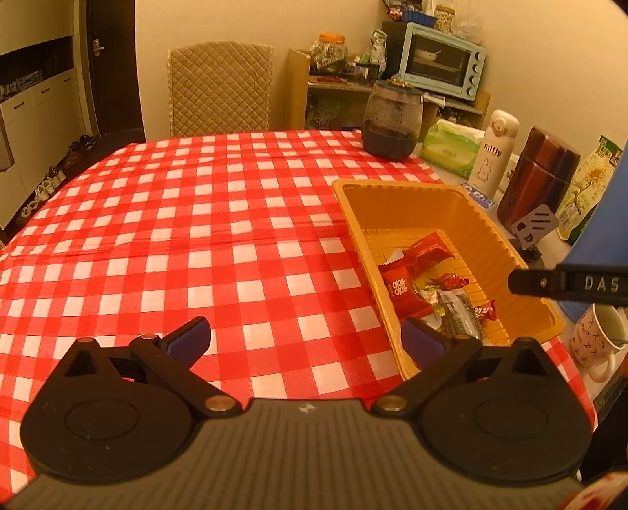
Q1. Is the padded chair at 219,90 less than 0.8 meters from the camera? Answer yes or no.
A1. no

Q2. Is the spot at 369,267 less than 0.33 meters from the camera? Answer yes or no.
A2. yes

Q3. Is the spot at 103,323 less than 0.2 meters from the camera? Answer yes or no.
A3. no

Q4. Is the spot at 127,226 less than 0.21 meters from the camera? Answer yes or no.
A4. no

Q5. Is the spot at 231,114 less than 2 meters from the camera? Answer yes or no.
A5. yes

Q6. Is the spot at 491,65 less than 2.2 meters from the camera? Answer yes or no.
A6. yes

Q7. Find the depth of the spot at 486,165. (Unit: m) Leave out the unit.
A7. 0.480

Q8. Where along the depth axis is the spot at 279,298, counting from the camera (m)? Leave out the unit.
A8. 0.304

